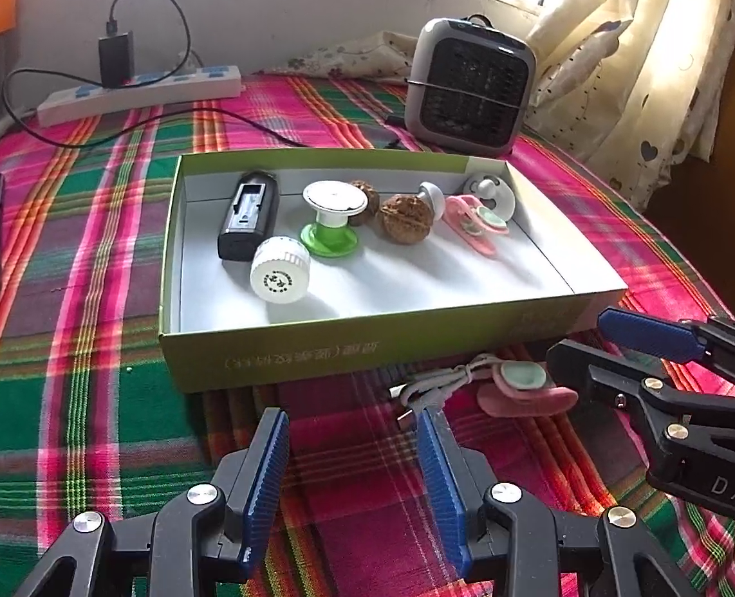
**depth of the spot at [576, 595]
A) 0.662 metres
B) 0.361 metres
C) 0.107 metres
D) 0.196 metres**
C

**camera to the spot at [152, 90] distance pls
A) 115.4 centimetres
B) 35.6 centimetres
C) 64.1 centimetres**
B

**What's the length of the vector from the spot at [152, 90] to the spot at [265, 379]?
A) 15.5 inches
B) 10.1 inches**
A

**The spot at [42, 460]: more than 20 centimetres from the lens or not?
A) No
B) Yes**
A

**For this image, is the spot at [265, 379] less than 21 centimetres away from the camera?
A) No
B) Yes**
B

